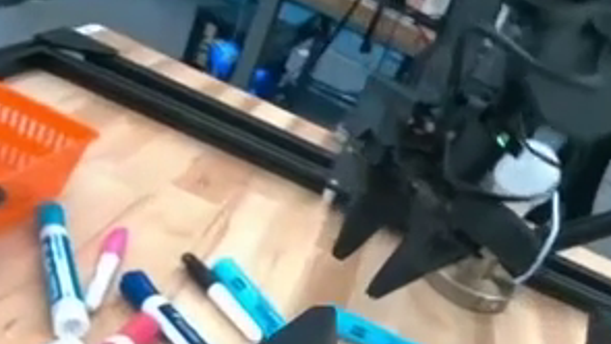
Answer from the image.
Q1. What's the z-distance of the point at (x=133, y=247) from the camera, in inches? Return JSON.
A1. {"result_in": 19.4}

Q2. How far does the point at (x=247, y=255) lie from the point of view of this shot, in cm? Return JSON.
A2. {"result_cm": 53.2}

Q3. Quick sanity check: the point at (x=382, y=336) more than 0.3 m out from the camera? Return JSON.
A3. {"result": true}

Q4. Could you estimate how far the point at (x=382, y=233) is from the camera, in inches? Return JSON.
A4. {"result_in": 25.8}

